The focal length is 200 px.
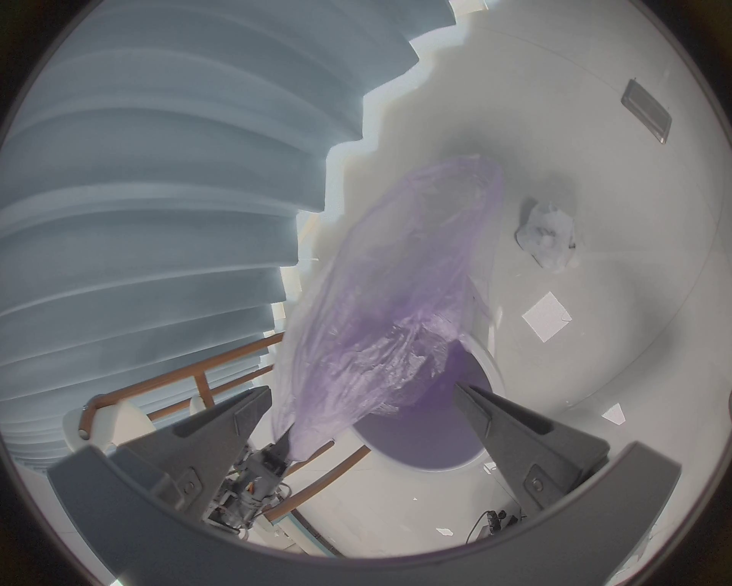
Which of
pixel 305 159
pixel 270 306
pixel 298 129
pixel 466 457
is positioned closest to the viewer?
pixel 466 457

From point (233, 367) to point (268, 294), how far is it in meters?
0.541

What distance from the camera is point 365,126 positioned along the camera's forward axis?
1.321ft

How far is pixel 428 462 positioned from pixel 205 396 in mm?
509

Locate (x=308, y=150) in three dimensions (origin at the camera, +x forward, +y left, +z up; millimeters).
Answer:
(406, 139, 346)

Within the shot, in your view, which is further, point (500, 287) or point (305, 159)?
point (305, 159)

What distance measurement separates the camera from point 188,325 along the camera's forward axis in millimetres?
503

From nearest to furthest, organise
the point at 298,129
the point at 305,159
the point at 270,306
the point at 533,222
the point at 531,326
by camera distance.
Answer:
the point at 533,222 < the point at 531,326 < the point at 298,129 < the point at 305,159 < the point at 270,306

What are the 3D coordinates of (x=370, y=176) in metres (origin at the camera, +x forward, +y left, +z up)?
(0.424, -0.012, 0.276)

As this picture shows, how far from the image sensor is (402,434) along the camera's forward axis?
23.3 centimetres

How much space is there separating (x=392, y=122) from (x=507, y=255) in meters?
0.375

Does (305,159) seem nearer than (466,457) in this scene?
No

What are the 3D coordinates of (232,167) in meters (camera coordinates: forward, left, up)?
(0.290, 0.251, 0.236)

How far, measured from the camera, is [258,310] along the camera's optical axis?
2.337ft

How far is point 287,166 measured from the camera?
0.380 metres

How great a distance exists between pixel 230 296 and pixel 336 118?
54.1 cm

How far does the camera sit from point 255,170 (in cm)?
32.8

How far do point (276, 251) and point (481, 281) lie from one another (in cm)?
51.6

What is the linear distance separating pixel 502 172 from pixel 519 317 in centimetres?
25.6

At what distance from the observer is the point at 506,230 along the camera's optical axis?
0.939 feet

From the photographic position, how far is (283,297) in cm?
67.0

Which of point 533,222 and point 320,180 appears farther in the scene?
point 320,180

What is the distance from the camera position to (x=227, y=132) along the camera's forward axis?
0.259 m
